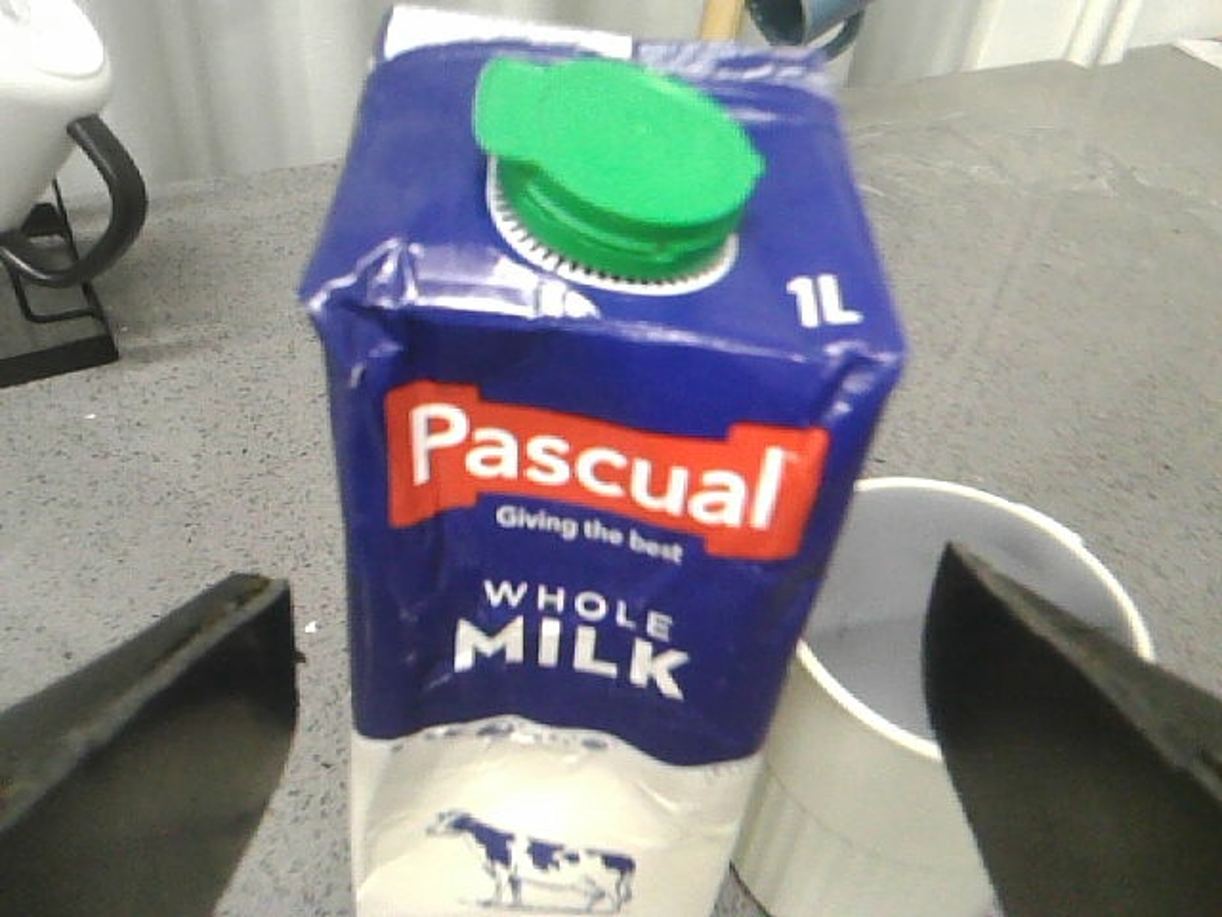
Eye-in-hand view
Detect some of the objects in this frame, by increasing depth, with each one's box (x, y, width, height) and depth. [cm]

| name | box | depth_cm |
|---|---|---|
| blue milk carton | [302, 8, 601, 909] | 10.6 |
| white kettle | [0, 0, 147, 287] | 32.2 |

